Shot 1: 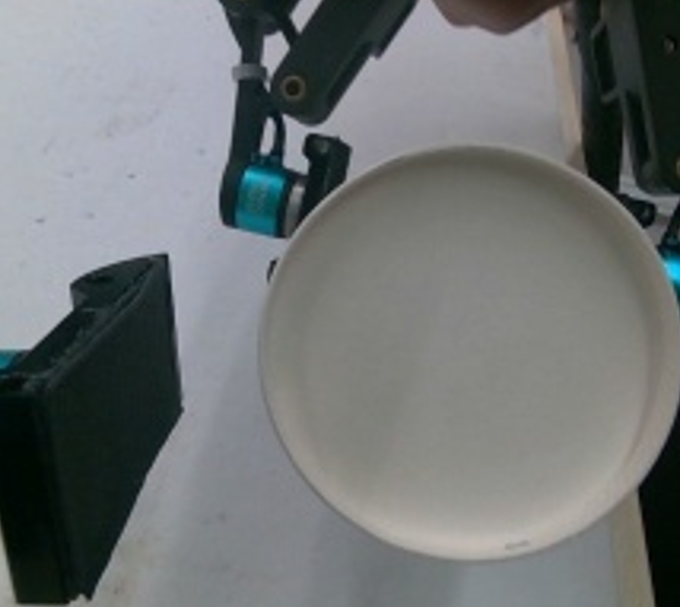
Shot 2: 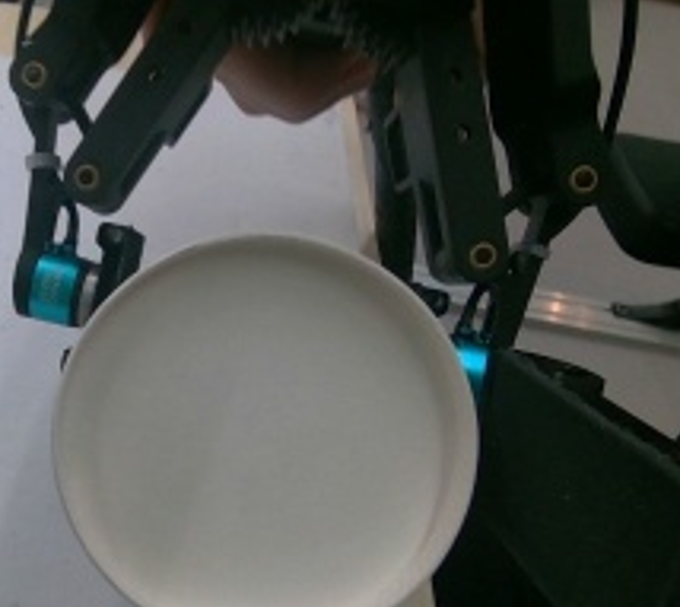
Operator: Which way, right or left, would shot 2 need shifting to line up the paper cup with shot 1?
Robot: right
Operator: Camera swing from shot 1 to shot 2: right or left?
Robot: right
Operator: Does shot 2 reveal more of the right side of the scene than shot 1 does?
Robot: yes
